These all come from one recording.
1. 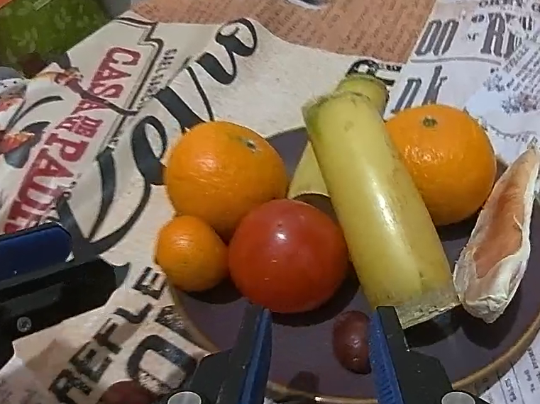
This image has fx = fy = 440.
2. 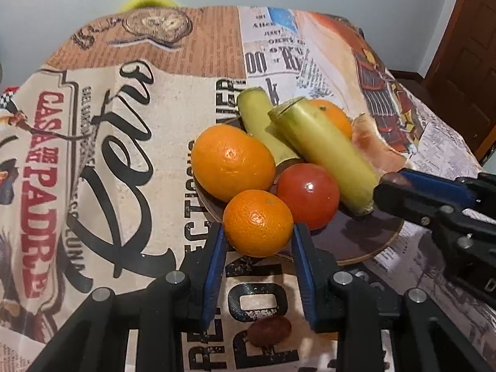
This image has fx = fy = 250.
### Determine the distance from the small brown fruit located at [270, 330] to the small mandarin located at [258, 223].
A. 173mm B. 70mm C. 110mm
B.

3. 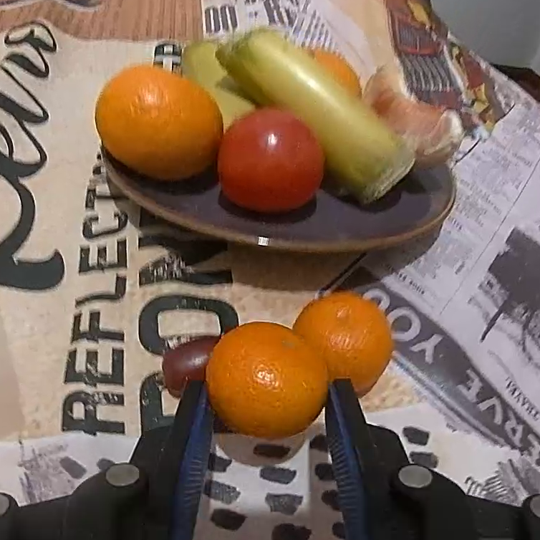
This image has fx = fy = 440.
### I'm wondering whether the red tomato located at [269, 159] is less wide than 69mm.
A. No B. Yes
B.

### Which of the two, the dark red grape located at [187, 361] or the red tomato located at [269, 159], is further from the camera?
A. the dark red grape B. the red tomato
B.

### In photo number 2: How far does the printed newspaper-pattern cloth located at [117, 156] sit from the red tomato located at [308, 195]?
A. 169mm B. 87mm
A.

